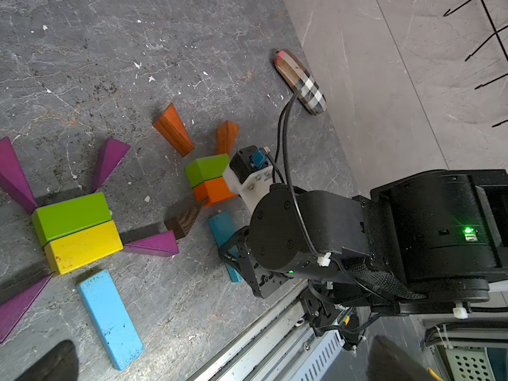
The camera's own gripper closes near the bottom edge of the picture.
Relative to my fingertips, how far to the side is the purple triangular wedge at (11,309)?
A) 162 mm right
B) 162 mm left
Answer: B
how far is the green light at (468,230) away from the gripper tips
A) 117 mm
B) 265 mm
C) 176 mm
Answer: C
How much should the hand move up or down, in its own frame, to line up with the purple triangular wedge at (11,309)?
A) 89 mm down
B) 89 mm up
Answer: A
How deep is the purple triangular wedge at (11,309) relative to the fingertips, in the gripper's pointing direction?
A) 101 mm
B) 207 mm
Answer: A
